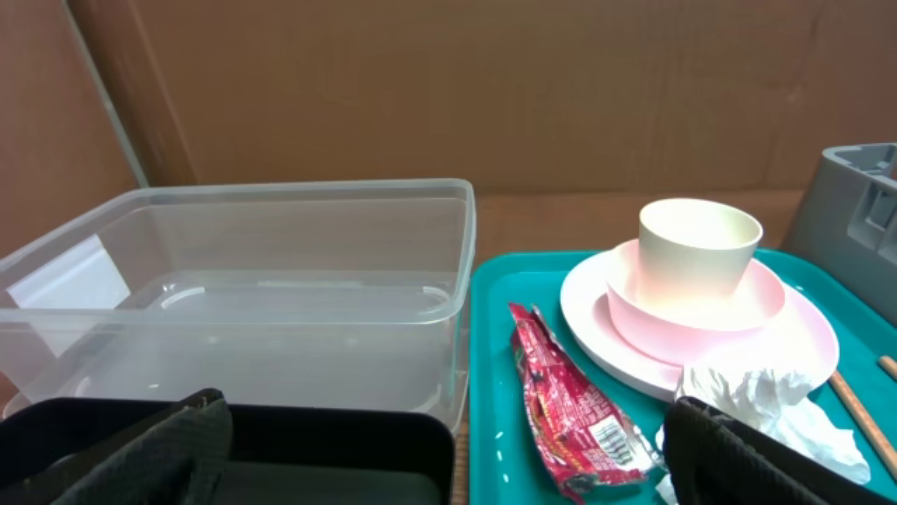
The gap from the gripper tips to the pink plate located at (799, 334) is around 33 centimetres.
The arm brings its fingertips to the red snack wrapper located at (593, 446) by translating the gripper 8 centimetres right, 14 centimetres down and 11 centimetres forward.
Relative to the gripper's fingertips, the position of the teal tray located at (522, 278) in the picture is higher.
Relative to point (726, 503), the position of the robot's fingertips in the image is higher.
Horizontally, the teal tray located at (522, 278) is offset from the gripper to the right.
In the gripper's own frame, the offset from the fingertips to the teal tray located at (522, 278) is 7 centimetres right, 14 centimetres down and 30 centimetres forward.
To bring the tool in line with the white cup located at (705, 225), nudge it right.
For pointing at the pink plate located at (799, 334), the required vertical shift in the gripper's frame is down.
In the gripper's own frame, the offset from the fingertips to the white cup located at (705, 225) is 18 centimetres right, 5 centimetres down and 22 centimetres forward.
